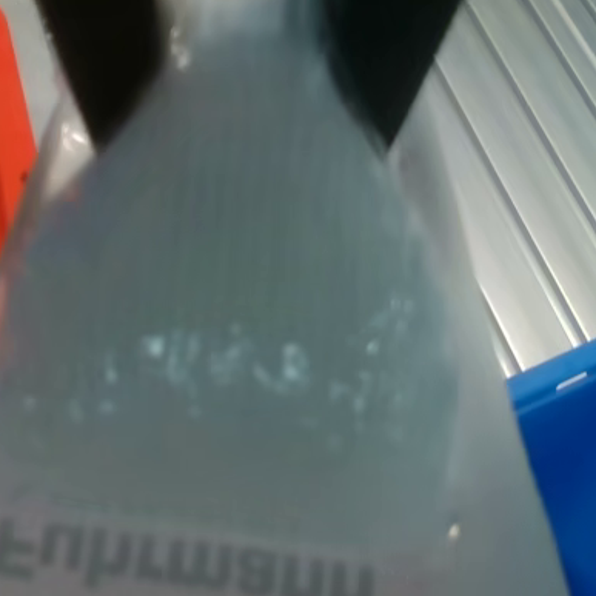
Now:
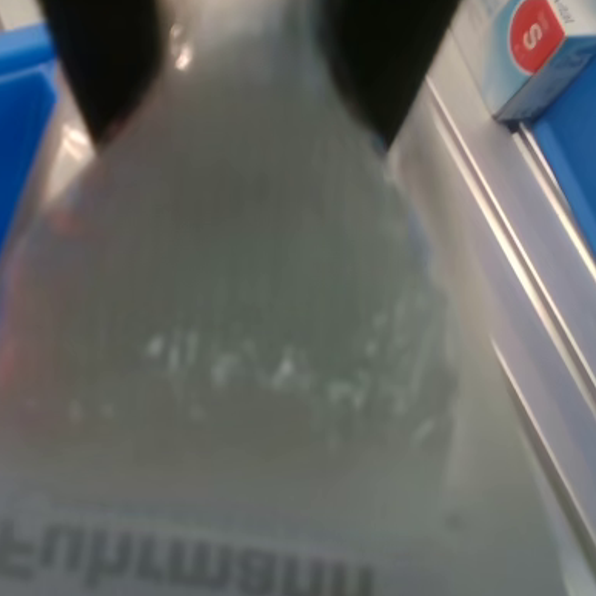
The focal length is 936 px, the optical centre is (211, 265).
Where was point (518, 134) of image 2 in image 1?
out of view
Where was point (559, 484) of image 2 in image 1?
out of view
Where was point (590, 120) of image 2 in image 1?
out of view
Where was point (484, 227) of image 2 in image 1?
out of view
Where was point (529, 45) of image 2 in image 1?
out of view
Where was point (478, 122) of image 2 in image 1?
out of view
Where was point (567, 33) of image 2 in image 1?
out of view
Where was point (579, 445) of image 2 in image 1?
out of view
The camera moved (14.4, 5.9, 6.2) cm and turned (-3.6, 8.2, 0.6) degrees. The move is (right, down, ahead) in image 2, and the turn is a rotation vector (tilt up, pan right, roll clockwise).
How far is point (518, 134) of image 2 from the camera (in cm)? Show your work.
Match in image 1: out of view, so can't triangulate
Depth by eye ≈ 47.5 cm
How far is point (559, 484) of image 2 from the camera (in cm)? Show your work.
Match in image 1: out of view, so can't triangulate
Depth by eye ≈ 38.8 cm
